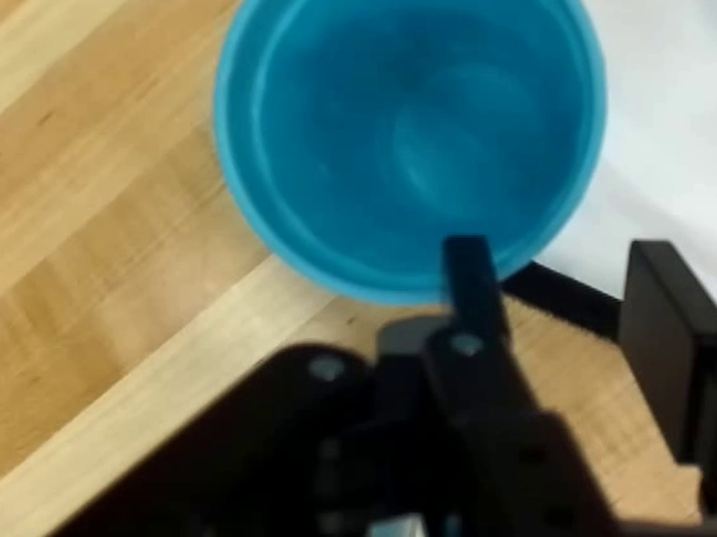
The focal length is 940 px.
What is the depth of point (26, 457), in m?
0.344
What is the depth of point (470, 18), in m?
0.220
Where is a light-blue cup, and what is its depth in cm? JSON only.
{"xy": [410, 103], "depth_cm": 25.4}
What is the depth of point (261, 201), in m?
0.183
